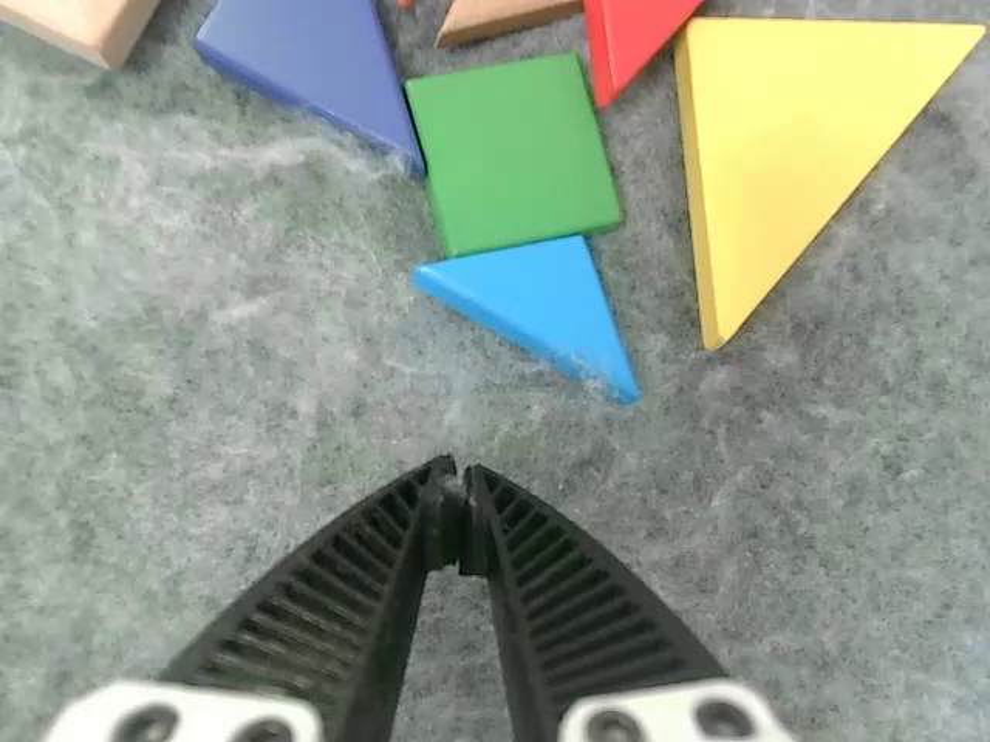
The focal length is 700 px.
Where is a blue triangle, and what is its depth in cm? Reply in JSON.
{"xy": [539, 306], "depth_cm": 12.9}
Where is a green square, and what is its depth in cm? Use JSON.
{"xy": [515, 149], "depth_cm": 13.2}
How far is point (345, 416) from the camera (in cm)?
13.1
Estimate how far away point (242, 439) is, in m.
0.128
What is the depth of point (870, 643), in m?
0.141
